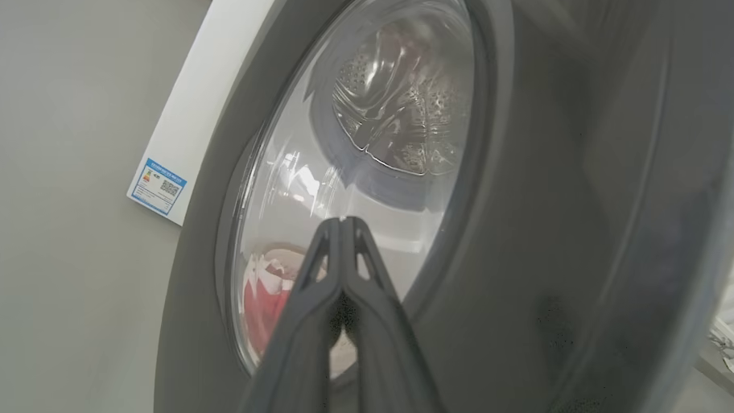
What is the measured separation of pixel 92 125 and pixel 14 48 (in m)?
0.20

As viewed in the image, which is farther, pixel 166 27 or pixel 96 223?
pixel 166 27

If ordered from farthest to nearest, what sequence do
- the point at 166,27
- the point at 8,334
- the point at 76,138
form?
the point at 166,27, the point at 76,138, the point at 8,334

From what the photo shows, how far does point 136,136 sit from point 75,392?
455 millimetres

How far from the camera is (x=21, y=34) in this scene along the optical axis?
0.65 metres

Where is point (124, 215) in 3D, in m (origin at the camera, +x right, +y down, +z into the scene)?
(-0.418, 0.016, 0.640)

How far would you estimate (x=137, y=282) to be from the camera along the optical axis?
23.84 inches

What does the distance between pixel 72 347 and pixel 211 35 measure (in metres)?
0.46

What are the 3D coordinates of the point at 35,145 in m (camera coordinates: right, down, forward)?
(-0.545, -0.100, 0.588)

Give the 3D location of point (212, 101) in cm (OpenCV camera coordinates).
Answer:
(-21.1, -14.3, 51.1)

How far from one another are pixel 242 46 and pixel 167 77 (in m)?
0.51

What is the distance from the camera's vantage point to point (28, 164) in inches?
22.43

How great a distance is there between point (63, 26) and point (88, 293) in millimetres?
558

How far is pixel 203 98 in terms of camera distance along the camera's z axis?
510 mm

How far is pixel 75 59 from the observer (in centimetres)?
70.1

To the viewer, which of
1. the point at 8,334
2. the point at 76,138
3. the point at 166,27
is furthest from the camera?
the point at 166,27

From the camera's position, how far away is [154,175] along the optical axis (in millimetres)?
621

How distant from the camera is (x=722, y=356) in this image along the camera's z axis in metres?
1.93

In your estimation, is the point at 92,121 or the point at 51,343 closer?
the point at 51,343

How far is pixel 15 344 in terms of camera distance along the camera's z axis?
0.47 meters

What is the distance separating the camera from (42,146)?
0.59m

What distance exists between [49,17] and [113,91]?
0.20 m

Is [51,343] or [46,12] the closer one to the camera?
[51,343]
